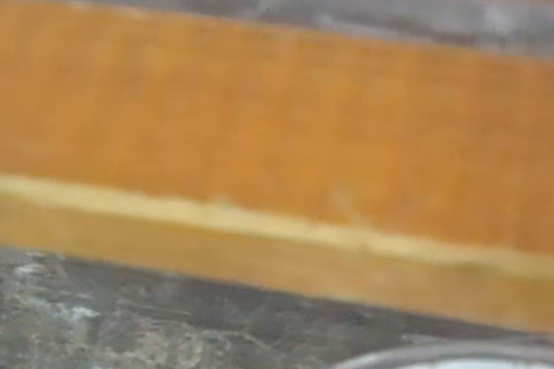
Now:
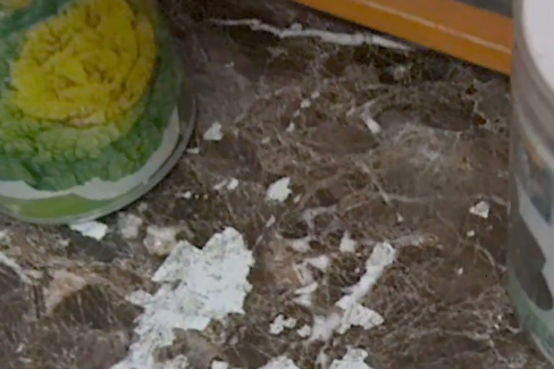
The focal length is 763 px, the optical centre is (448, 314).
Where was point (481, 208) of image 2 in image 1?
out of view
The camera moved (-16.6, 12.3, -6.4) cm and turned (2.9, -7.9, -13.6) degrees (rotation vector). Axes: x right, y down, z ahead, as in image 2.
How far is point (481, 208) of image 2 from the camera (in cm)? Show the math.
Same point in image 1: out of view, so can't triangulate
Depth: about 26.3 cm
